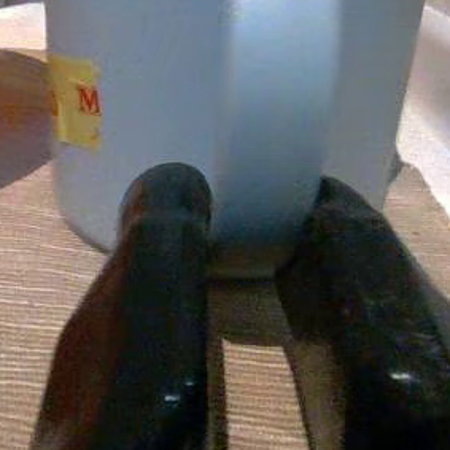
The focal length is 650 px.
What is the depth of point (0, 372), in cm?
9.8
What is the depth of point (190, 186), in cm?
9.3
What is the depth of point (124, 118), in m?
0.116
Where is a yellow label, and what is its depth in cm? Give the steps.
Position in the image: (73, 75)
Edge pixels: (73, 58), (78, 145)
Apparent size = sqrt((78 - 73)^2 + (145 - 58)^2) = 87 px
True size: about 1.8 cm
Distance = focal length * true size / apparent size = 650 * 1.8 / 87 = 13.4 cm
